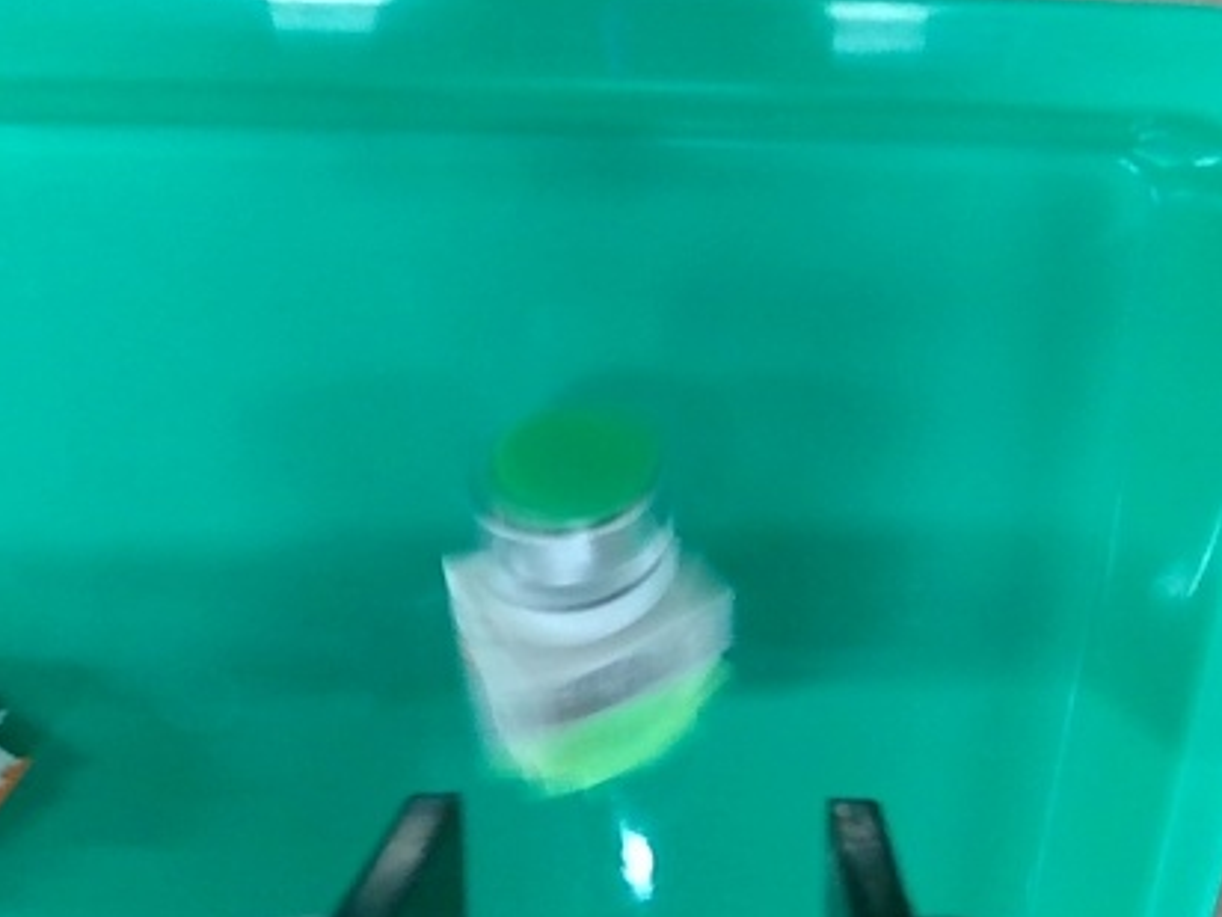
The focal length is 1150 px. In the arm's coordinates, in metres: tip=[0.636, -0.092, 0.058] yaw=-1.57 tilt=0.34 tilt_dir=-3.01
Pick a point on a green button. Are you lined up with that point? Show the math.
Green button: pixel (573, 621)
Where the gripper would land: (643, 731)
Offset right in the picture ≈ -0.011 m
Offset up in the picture ≈ 0.019 m
Picture right, in the arm's axes = (cos(yaw), sin(yaw)) = (cos(-1.57), sin(-1.57)) = (0.001, -1.000)
Picture up, in the arm's axes = (-sin(yaw), cos(yaw)) = (1.000, 0.001)
Move = offset right × picture right + offset up × picture up = -0.011 × (0.001, -1.000) + 0.019 × (1.000, 0.001) = (0.019, 0.011) m
New position = tip + move = (0.636, -0.092) + (0.019, 0.011) = (0.655, -0.081) m
Distance to move = √(0.019² + 0.011²) = 0.022 m
Lined up (within 0.02 m)? 0.022 ≥ 0.02, so no
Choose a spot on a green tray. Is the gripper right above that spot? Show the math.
Green tray: pixel (114, 229)
Where the gripper would land: (643, 731)
Offset right in the picture ≈ -0.084 m
Offset up in the picture ≈ 0.077 m
Picture right, in the arm's axes = (cos(yaw), sin(yaw)) = (cos(-1.57), sin(-1.57)) = (0.001, -1.000)
Picture up, in the arm's axes = (-sin(yaw), cos(yaw)) = (1.000, 0.001)
Move = offset right × picture right + offset up × picture up = -0.084 × (0.001, -1.000) + 0.077 × (1.000, 0.001) = (0.077, 0.084) m
New position = tip + move = (0.636, -0.092) + (0.077, 0.084) = (0.713, -0.008) m
Distance to move = √(0.077² + 0.084²) = 0.114 m
Lined up (within 0.02 m)? 0.114 ≥ 0.02, so no
